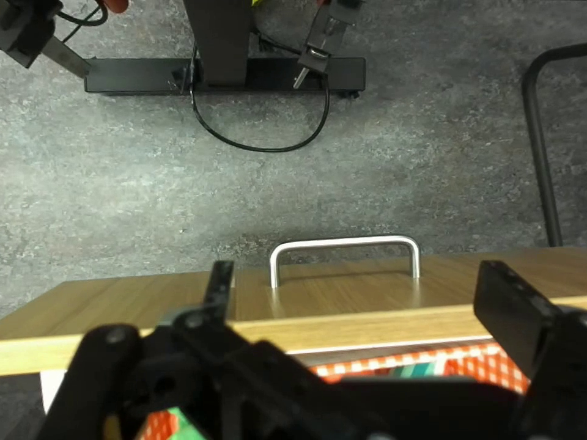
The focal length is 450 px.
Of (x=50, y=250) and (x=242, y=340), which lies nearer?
(x=242, y=340)

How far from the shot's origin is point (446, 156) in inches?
42.76

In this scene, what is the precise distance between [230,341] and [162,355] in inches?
0.78

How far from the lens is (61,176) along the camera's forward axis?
1030mm

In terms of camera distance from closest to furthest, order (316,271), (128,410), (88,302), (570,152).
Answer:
(128,410)
(88,302)
(316,271)
(570,152)

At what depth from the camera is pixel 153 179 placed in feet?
3.401

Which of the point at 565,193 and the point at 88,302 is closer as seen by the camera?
the point at 88,302

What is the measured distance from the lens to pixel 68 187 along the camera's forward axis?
1.033 metres

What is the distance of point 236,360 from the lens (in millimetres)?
92

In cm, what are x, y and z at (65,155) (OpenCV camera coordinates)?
(-53.7, -15.2, 102.5)

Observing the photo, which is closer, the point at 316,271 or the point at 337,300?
the point at 337,300

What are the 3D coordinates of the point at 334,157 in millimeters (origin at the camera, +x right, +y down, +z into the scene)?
(94, -147, 1058)

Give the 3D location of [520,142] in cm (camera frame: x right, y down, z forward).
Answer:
(53.7, -18.4, 110.7)

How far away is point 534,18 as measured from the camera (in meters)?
1.087

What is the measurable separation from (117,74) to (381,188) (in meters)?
0.652

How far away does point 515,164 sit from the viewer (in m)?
1.109

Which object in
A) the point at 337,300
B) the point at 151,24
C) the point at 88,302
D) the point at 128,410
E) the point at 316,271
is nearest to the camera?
the point at 128,410

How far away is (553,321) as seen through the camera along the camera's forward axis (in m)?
0.124

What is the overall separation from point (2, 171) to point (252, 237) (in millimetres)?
615

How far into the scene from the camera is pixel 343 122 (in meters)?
1.053

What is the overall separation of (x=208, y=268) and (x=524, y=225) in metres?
0.771

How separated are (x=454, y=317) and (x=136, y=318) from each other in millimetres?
180

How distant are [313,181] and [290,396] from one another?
38.79 inches
